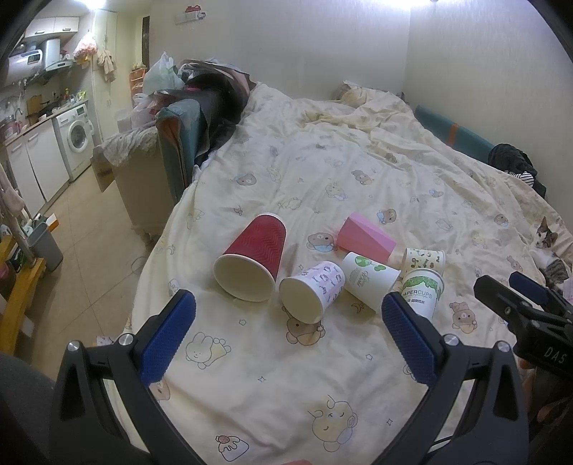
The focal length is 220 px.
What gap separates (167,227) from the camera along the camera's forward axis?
1.062ft

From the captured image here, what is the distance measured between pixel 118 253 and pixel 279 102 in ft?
3.867

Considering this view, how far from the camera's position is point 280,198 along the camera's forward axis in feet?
1.566

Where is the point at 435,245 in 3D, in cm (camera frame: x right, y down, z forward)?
(31.7, 3.3, 39.7)

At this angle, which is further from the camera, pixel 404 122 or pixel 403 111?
pixel 403 111

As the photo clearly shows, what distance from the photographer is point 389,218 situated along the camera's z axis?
44.7 centimetres

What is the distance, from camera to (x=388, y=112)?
1.105 m

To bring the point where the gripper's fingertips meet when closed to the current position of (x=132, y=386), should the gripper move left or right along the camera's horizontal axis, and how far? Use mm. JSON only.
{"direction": "left", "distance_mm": 45}

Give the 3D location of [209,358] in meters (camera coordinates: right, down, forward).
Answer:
(-0.087, 0.142, 0.204)

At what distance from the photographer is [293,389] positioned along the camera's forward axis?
186 mm

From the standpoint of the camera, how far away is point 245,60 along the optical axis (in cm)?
118.6

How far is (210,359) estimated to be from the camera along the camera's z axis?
203 millimetres

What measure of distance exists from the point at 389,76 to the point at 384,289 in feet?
6.103

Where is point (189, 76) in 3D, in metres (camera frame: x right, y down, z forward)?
(-0.521, -0.816, 0.877)

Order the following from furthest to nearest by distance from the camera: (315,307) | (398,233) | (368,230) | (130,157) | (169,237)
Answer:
(130,157)
(398,233)
(368,230)
(169,237)
(315,307)

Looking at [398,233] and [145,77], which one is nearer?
[398,233]

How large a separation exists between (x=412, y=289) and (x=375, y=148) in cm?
70.3

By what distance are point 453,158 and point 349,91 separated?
0.788 meters

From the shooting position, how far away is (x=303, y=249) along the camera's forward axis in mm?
368

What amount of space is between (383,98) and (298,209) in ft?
4.017

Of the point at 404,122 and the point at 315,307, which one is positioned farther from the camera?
the point at 404,122

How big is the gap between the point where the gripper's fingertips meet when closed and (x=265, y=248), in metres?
0.157

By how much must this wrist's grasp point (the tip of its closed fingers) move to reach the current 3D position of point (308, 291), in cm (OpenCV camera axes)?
(2.5, 3.7, 11.7)

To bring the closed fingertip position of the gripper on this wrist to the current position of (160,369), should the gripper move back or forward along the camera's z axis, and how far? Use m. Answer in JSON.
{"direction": "back", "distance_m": 0.068}

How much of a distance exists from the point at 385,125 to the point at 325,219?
966mm

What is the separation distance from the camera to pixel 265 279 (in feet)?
0.856

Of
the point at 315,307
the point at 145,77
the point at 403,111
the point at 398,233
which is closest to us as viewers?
the point at 315,307
